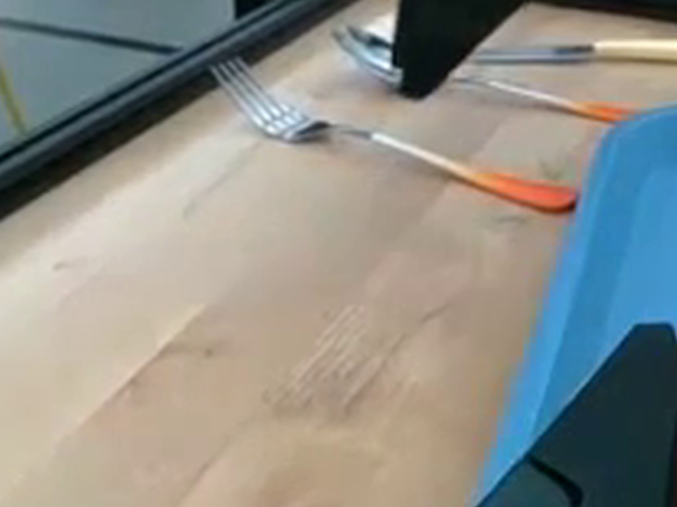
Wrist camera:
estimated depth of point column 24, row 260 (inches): 18
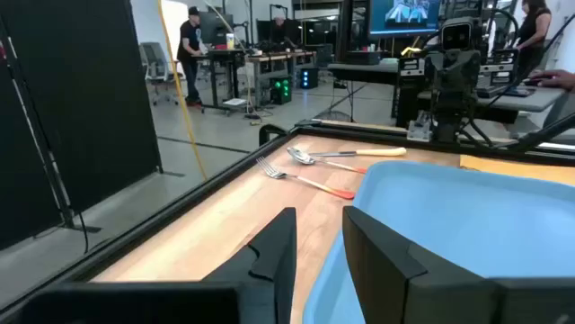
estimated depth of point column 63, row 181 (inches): 64
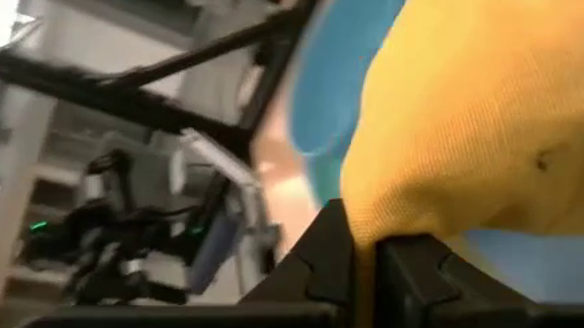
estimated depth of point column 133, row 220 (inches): 30
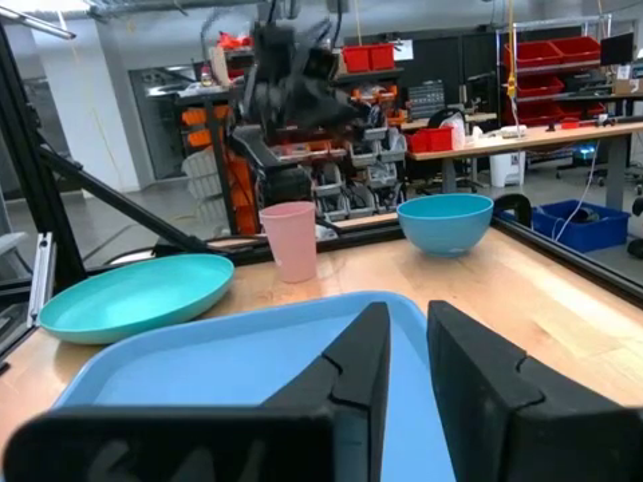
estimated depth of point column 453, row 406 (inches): 3
